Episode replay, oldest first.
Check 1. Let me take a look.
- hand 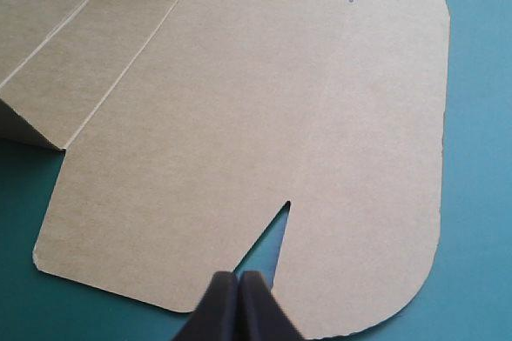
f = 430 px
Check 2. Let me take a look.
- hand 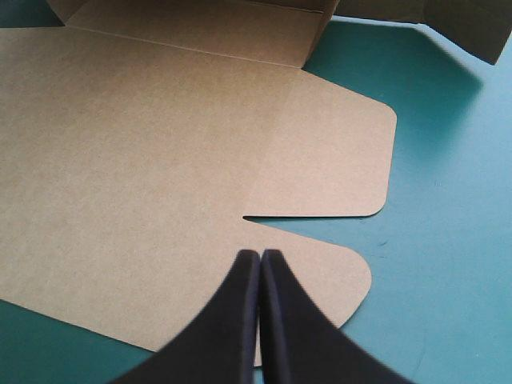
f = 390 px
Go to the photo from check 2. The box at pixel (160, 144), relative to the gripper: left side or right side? Left.
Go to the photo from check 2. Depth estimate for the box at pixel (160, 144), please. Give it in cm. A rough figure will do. Roughly 32 cm.
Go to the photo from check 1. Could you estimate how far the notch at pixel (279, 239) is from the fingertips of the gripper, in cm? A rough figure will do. Roughly 16 cm.
